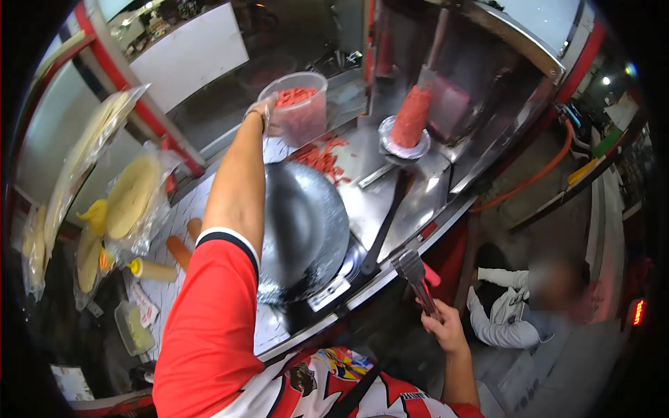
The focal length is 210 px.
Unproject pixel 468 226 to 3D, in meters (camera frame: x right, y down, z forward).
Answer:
(0.470, 0.052, 0.634)

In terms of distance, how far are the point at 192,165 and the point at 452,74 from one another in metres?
0.861

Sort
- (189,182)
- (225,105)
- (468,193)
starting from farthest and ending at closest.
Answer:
(225,105) → (189,182) → (468,193)

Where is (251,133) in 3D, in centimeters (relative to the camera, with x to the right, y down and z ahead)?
(-15.5, -15.2, 37.3)

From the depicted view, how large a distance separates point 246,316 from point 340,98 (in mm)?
868

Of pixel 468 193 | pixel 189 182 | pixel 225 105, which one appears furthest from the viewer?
pixel 225 105

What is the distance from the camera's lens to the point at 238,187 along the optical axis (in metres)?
0.280

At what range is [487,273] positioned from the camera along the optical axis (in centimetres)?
97.5

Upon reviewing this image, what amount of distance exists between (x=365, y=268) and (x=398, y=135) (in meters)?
0.317

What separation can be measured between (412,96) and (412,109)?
0.097ft

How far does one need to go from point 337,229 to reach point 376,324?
137.1cm

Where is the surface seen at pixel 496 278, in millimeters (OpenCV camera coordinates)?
(971, 398, 948)

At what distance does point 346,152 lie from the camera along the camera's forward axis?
33.98 inches

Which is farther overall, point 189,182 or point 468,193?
point 189,182

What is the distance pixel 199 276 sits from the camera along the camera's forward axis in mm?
185

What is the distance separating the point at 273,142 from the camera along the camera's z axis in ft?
2.407

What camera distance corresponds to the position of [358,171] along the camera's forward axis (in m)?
0.895

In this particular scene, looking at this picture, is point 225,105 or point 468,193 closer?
point 468,193

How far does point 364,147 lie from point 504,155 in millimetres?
559

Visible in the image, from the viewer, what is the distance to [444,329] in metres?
0.299

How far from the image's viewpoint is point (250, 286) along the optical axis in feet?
0.735

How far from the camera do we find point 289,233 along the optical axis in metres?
0.533
